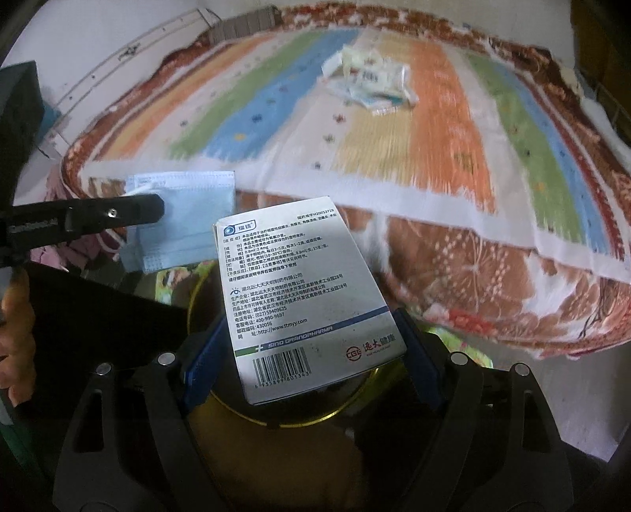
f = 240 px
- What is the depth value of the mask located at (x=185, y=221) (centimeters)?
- The mask located at (x=185, y=221) sits about 15.2 cm away.
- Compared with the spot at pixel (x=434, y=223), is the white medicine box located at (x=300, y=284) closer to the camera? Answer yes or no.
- yes
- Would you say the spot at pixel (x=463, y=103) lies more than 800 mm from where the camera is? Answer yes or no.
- no
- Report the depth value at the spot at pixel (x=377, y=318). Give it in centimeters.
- Somewhere near 9.9 cm.
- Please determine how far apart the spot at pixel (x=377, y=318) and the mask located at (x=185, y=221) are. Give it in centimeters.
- Close to 13.7 cm.
